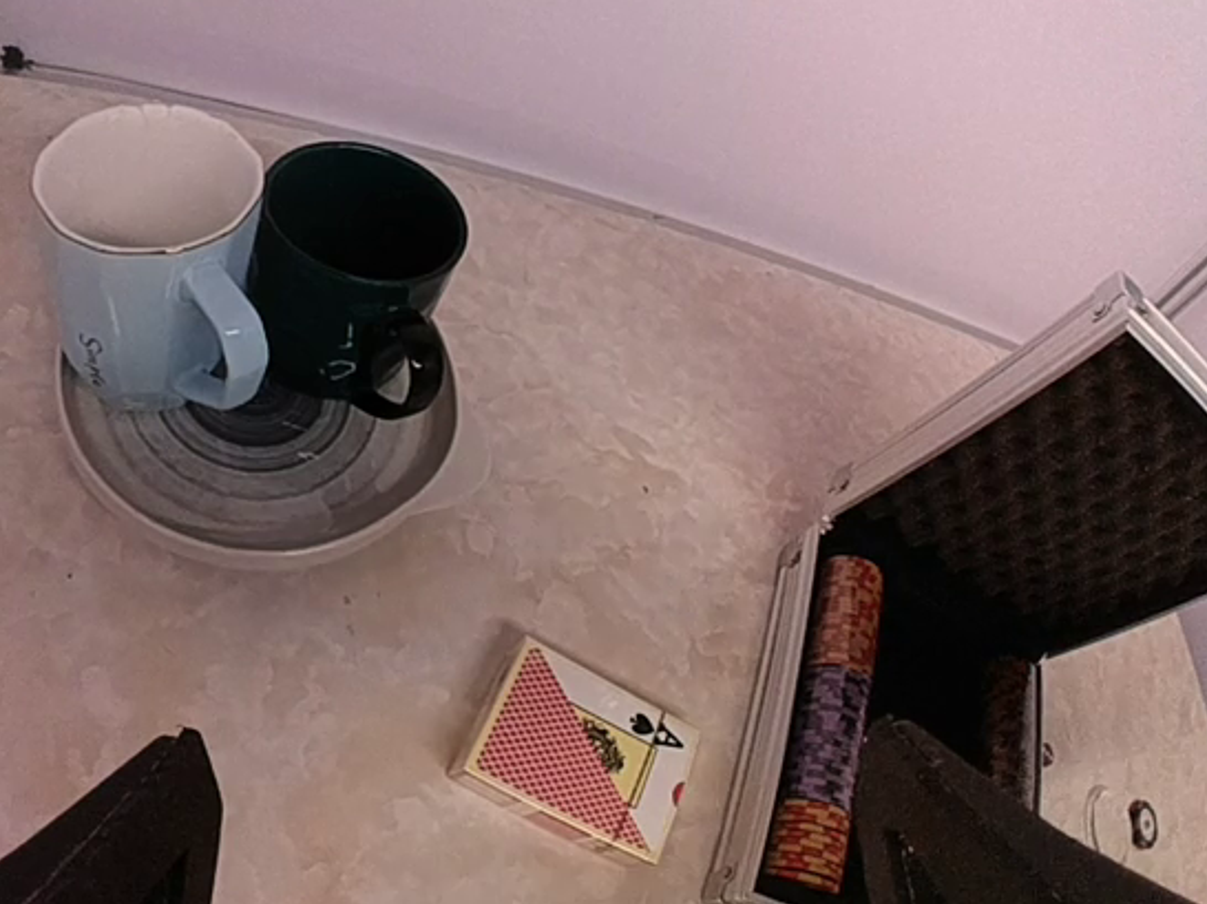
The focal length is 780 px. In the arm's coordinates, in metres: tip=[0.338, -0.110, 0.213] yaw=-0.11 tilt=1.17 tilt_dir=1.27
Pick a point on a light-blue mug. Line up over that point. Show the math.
Light-blue mug: pixel (147, 191)
Where the gripper would land: (305, 864)
Gap right in the image ≈ -0.110 m
Gap up in the image ≈ 0.217 m
Image right, in the arm's axes = (cos(yaw), sin(yaw)) = (cos(-0.11), sin(-0.11)) = (0.994, -0.110)
Image up, in the arm's axes = (-sin(yaw), cos(yaw)) = (0.110, 0.994)
Move = gap right × image right + gap up × image up = -0.110 × (0.994, -0.110) + 0.217 × (0.110, 0.994) = (-0.085, 0.228) m
New position = tip + move = (0.338, -0.110) + (-0.085, 0.228) = (0.253, 0.118) m
Distance to move = √((-0.085)² + 0.228²) = 0.243 m
Lined up before moving (within 0.02 m)? 0.243 ≥ 0.02, so no
